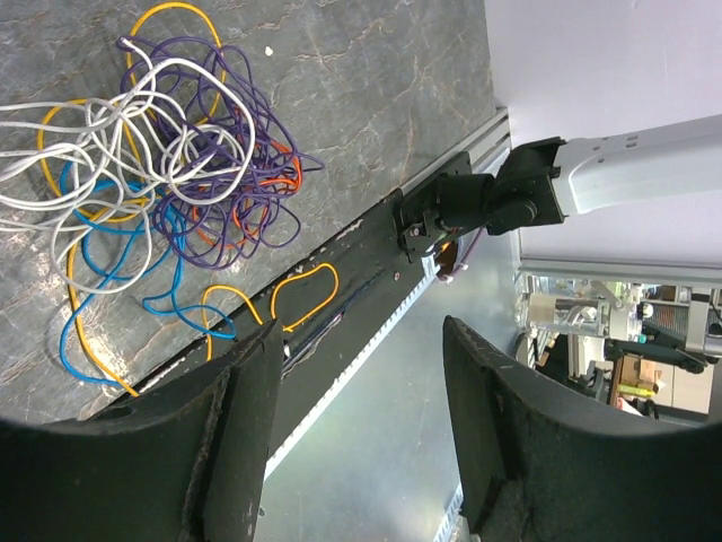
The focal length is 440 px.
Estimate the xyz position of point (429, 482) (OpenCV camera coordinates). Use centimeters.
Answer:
(8.1, 27.7, 57.9)

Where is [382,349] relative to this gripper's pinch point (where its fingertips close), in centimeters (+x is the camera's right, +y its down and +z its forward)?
(1.8, 6.1, 31.1)

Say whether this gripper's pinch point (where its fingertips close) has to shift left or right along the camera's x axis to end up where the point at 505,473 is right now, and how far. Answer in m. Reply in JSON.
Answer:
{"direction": "right", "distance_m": 0.028}

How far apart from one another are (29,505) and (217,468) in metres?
0.043

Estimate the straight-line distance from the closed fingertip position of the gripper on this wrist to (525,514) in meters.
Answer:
0.084

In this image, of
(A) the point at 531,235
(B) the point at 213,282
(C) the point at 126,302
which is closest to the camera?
(C) the point at 126,302

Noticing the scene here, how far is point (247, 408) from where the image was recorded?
102 millimetres

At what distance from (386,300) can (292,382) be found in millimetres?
144

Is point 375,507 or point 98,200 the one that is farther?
point 375,507

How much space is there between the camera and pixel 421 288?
1.711 ft

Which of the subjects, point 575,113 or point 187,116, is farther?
point 575,113

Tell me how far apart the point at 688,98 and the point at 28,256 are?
75.5 centimetres

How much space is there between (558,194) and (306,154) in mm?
239

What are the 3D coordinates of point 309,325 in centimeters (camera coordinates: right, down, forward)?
(-4.8, 4.4, 36.4)

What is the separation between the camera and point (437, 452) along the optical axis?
0.593 metres

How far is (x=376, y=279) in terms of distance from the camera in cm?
43.7

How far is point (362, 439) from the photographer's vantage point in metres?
0.438

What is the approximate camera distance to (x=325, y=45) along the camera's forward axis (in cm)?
35.7

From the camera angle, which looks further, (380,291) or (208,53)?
(380,291)

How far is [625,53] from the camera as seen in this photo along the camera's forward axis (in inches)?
24.08

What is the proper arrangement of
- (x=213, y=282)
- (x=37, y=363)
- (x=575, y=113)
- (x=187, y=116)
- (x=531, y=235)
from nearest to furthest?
(x=37, y=363) → (x=187, y=116) → (x=213, y=282) → (x=575, y=113) → (x=531, y=235)

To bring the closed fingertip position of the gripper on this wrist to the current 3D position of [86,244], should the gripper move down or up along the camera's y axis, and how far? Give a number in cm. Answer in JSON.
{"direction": "up", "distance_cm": 3.3}

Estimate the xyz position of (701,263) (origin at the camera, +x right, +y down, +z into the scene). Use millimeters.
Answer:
(534, -14, 702)

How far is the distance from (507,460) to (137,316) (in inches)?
8.88

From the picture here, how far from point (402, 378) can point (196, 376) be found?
421 millimetres

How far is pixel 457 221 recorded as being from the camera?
1.651 ft

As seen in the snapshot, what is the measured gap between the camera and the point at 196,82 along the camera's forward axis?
0.264m
